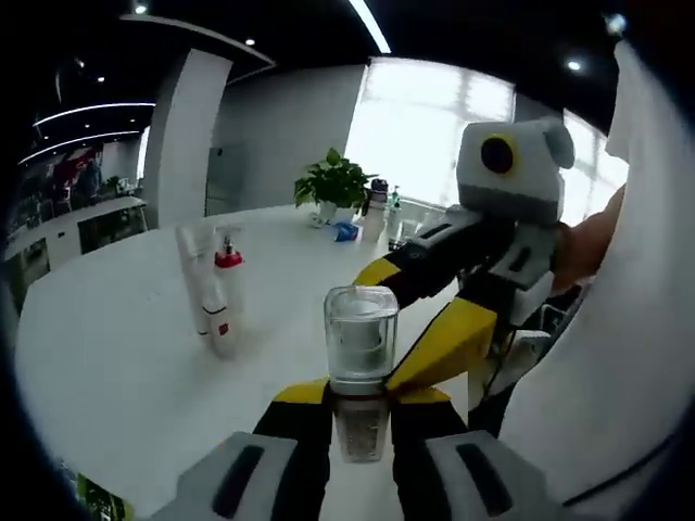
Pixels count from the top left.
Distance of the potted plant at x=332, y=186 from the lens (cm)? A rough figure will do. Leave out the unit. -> 97
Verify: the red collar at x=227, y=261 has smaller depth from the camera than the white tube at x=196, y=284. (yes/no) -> No
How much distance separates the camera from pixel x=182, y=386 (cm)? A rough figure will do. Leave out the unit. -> 20
